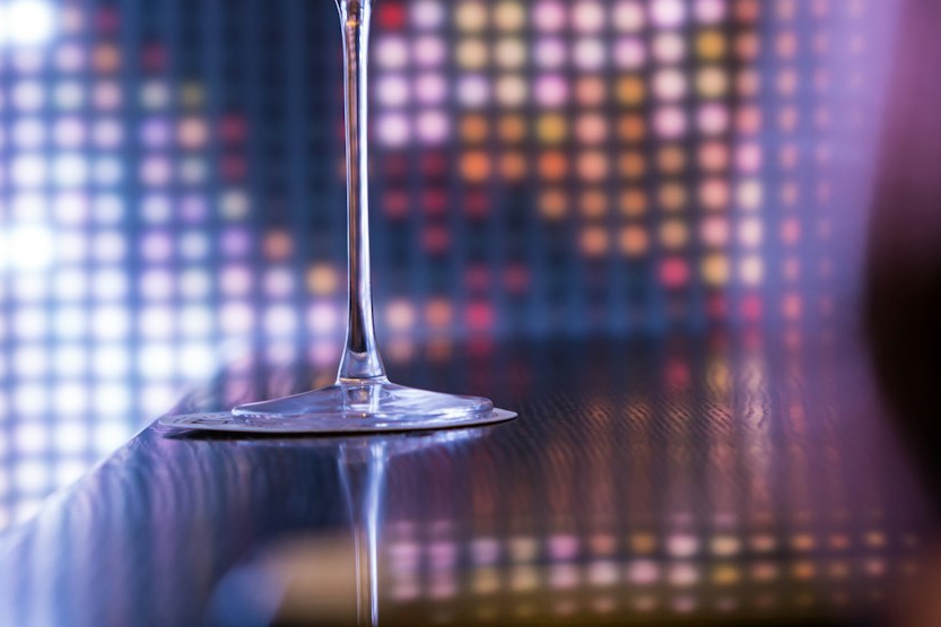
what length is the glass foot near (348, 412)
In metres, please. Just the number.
0.083
